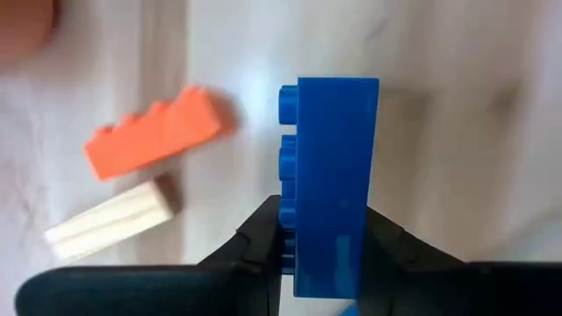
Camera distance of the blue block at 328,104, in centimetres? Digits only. 6.8
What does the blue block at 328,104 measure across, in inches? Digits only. 0.9
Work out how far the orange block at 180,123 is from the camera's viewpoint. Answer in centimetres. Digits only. 13.2
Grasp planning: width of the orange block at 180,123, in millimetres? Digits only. 22
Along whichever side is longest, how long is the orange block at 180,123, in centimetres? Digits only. 6.7
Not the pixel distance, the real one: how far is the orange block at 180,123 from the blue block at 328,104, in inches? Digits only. 3.4
